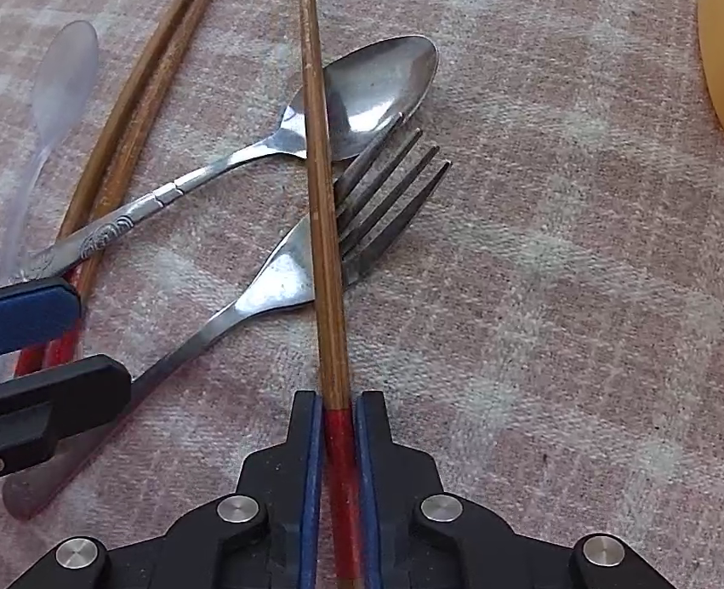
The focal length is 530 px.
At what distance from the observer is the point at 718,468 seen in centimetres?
10.8

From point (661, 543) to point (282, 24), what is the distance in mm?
195

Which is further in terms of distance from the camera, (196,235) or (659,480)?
(196,235)

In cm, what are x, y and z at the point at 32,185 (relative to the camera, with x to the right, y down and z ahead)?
(-12.5, -4.0, 16.8)

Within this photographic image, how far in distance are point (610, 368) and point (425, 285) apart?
0.052 m

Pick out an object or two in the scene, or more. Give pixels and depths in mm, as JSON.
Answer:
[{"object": "steel spoon", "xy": [379, 94], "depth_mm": 137}, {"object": "single chopstick", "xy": [317, 149], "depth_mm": 134}, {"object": "fork", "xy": [294, 272], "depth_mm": 139}]

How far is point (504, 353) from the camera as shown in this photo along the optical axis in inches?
4.95

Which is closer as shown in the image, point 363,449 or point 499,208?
point 363,449

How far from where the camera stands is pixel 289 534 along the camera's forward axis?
7.6cm

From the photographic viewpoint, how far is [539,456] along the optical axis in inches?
4.66

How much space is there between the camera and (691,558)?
0.103 metres

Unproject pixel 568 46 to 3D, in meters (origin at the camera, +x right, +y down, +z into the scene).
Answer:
(0.065, -0.076, 0.140)

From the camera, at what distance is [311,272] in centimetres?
13.8

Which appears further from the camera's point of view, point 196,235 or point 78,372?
point 196,235

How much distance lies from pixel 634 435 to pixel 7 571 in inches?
8.10

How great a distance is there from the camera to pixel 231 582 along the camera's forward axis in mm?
67

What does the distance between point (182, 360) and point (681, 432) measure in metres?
0.135

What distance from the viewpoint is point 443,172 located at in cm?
13.8
